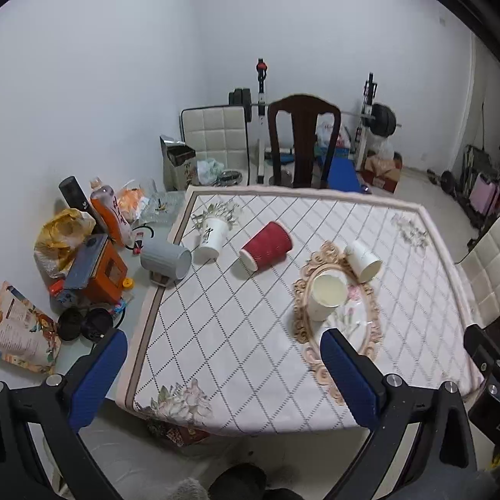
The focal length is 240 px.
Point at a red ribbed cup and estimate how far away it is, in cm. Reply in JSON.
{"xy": [268, 247], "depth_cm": 52.4}
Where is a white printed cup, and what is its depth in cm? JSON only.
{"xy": [215, 230], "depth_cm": 57.7}
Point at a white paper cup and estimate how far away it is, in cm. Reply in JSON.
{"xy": [362, 261], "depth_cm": 47.5}
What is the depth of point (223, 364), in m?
0.429
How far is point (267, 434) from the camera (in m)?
0.339
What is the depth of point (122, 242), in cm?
65.0
